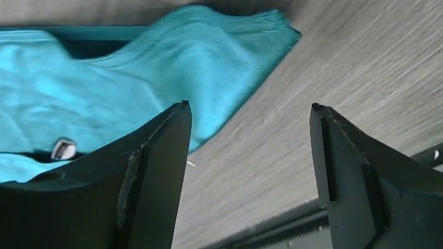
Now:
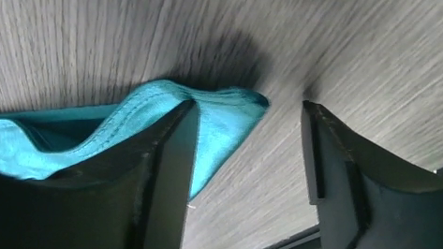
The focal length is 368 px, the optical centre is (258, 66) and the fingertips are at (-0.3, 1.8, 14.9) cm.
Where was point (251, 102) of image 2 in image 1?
[286, 29]
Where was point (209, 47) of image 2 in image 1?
out of view
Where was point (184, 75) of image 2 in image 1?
out of view
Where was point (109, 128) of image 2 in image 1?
[134, 50]
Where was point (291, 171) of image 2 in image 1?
[302, 129]
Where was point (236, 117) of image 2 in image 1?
[266, 47]
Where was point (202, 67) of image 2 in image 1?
out of view
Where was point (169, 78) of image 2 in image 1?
[207, 2]
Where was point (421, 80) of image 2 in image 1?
out of view
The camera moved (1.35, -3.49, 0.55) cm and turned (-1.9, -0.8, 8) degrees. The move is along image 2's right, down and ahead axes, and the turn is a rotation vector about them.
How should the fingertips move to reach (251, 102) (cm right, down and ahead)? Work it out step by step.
Match in image 1: (286, 29)
Lens distortion: small
With the camera's turn undone = (286, 29) rotated by (1.9, 0.8, -8) degrees = (285, 13)
Parallax in y = 13 − 102 = -89 px
Pixels from centre = 13 − 66 = -53 px
Depth = (focal length × move down − pixels from centre × move ahead) ÷ parallax = (368 × (-3.49) − (-53) × 0.55) ÷ (-89) = (-1284.32 − (-29.15)) ÷ (-89) = -1255.17 ÷ (-89) = 14.1 cm
Right of the camera = (x − centre x) × depth ÷ focal length = (251 − 258) × 14.1 ÷ 368 = -0.3 cm
Down from the camera = (y − centre y) × depth ÷ focal length = (102 − 66) × 14.1 ÷ 368 = 1.4 cm
Offset = (right, down, depth) − fingertips = (-0.3, 1.4, 14.1) − (-0.3, 1.8, 14.9) = (0.0, -0.4, -0.8) cm
Between the fingers? yes
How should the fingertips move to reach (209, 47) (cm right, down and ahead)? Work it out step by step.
Match in image 1: out of view, so can't triangulate
Estimated depth ≈ 13.0 cm
Right of the camera = (x − centre x) × depth ÷ focal length = (209 − 258) × 13.0 ÷ 368 = -1.7 cm
Down from the camera = (y − centre y) × depth ÷ focal length = (47 − 66) × 13.0 ÷ 368 = -0.7 cm
Offset = (right, down, depth) − fingertips = (-1.7, -0.7, 13.0) − (-0.3, 1.8, 14.9) = (-1.4, -2.5, -1.9) cm
Between the fingers? no
